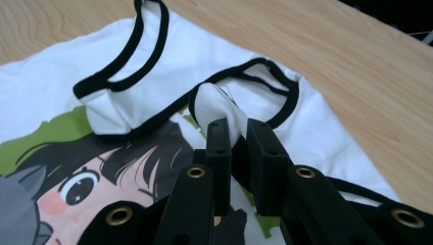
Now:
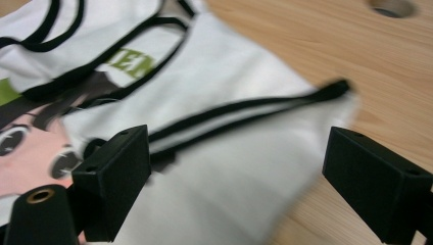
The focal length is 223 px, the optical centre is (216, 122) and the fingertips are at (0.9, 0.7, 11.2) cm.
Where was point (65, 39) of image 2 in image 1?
[143, 76]
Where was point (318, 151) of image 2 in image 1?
out of view
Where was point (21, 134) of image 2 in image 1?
[91, 182]
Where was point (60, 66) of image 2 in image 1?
[137, 109]
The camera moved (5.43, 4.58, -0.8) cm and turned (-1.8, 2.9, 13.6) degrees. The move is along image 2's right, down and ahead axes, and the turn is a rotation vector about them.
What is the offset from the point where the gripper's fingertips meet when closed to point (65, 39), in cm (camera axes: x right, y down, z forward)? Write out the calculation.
Same point in image 1: (143, 76)
Lens distortion: small
Corrected for the turn = (143, 76) rotated by (1.8, -2.9, -13.6) degrees = (120, 88)
Parallax in x = 120 - 65 = 55 px
Pixels from centre = 120 - 216 = -96 px
Depth = (focal length * move right - pixels from centre * move ahead) / parallax = (223 * 5.43 - (-96) * (-0.8)) / 55 = (1210.89 - 76.8) / 55 = 1134.09 / 55 = 20.6 cm
Right of the camera = (x - centre x) * depth / focal length = (65 - 216) * 20.6 / 223 = -13.9 cm
Down from the camera = (y - centre y) * depth / focal length = (39 - 122) * 20.6 / 223 = -7.7 cm
Offset = (right, down, depth) - fingertips = (-13.9, -7.7, 20.6) - (0.9, 0.7, 11.2) = (-14.8, -8.4, 9.4) cm
Between the fingers? no
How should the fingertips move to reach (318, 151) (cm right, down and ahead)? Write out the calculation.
Same point in image 1: out of view, so can't triangulate
Depth by eye: about 13.7 cm
Right of the camera = (x - centre x) * depth / focal length = (318 - 216) * 13.7 / 223 = 6.3 cm
Down from the camera = (y - centre y) * depth / focal length = (151 - 122) * 13.7 / 223 = 1.8 cm
Offset = (right, down, depth) - fingertips = (6.3, 1.8, 13.7) - (0.9, 0.7, 11.2) = (5.4, 1.1, 2.5) cm
Between the fingers? no
